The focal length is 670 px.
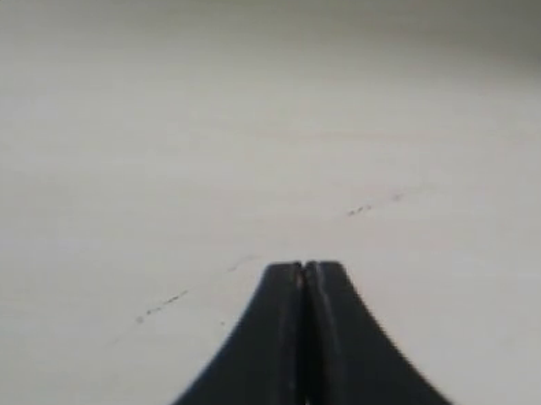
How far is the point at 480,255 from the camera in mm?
349

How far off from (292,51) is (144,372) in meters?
0.297

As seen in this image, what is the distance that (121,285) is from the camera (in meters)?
0.352

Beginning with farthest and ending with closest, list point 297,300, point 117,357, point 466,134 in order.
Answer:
1. point 466,134
2. point 117,357
3. point 297,300

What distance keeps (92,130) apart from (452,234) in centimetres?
24.8

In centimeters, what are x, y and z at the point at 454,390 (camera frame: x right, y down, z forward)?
(7.8, 7.9, 29.3)

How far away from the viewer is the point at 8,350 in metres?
0.328

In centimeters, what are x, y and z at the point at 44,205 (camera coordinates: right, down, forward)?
(-13.2, 0.1, 40.3)

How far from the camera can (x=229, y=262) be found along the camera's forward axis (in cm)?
35.9

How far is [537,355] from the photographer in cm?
30.3

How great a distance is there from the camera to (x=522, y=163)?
15.82 inches

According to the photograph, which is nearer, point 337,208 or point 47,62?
point 337,208

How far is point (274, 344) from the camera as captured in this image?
0.090 meters

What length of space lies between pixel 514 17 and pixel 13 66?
0.407 m

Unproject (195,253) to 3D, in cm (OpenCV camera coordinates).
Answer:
(-4.0, 2.7, 36.5)

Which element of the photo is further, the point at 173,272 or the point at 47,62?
the point at 47,62

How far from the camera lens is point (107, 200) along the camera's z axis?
1.325 ft

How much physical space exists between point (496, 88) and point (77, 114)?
295 mm

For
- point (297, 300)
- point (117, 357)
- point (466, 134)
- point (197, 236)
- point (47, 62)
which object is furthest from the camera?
point (47, 62)

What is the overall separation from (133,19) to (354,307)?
1.748 feet

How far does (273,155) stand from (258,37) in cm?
16.1

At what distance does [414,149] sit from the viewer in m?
0.418
